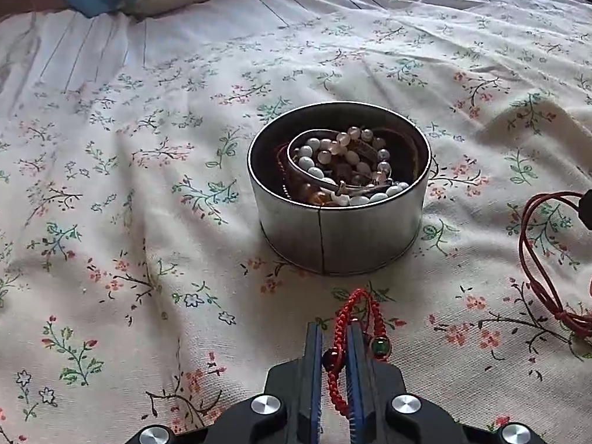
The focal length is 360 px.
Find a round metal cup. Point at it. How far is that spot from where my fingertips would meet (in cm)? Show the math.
Where the fingertips would meet: at (326, 337), depth ≈ 13.1 cm
Round metal cup: at (322, 238), depth ≈ 17.2 cm
Forward = object depth - fingertip depth = 17.2 - 13.1 = 4.1 cm
Right of the fingertips ≈ -0.2 cm
Down from the fingertips ≈ -3.7 cm
Distance = √(forward² + right² + down²) = √(4.1² + (-0.2)² + (-3.7)²) = 5.5 cm
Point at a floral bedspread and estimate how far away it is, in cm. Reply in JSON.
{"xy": [97, 286], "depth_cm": 18.8}
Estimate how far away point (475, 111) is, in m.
0.26
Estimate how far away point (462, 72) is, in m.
0.28
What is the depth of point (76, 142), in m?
0.28
